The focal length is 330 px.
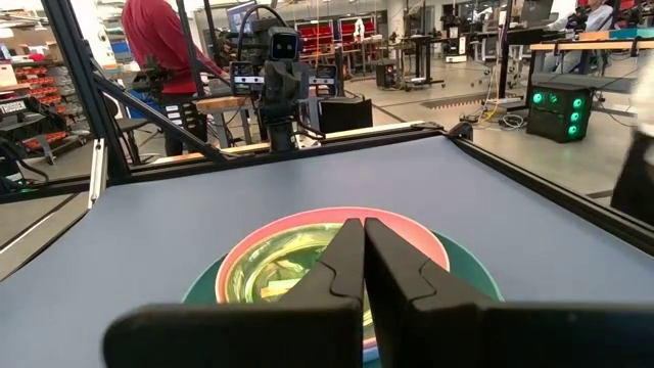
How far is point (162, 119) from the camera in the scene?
68.8 centimetres

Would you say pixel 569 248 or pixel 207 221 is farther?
pixel 207 221

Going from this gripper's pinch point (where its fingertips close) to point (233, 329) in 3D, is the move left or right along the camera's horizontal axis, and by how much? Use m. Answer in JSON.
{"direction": "left", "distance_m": 0.020}

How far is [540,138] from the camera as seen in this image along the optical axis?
10.754ft

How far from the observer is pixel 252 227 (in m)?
0.472

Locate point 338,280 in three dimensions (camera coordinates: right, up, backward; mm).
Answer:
(2, -19, -66)

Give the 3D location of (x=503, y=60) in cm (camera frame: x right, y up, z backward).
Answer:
(216.3, 151.0, -403.8)

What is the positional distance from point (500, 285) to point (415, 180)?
267 mm

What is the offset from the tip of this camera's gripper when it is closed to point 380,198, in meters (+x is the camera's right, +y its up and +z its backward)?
(0.072, -0.004, -0.401)

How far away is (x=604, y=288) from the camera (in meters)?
0.295

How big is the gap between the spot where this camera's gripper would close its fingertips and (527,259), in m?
0.314

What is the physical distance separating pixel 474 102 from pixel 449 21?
130.0cm

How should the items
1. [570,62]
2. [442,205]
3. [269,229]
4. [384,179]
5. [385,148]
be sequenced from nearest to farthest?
[269,229] < [442,205] < [384,179] < [385,148] < [570,62]

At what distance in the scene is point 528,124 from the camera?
3.468 m

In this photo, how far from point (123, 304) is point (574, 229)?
0.509 meters

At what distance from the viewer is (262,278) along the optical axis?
0.977 ft

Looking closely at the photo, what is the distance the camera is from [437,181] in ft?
1.788

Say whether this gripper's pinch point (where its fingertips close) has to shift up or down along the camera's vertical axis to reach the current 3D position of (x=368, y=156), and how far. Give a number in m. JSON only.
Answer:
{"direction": "up", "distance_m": 0.075}

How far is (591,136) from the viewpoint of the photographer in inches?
124.79

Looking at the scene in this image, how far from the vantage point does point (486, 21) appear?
4642mm

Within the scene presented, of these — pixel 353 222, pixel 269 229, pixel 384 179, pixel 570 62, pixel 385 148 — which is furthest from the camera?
pixel 570 62

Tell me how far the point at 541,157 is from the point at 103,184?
3202 millimetres

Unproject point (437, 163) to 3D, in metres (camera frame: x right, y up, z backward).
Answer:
(0.206, 0.039, -0.614)

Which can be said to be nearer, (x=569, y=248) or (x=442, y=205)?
(x=569, y=248)

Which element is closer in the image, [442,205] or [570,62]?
[442,205]

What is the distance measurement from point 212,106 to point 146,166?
1455 mm

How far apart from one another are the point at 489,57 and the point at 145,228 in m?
5.641
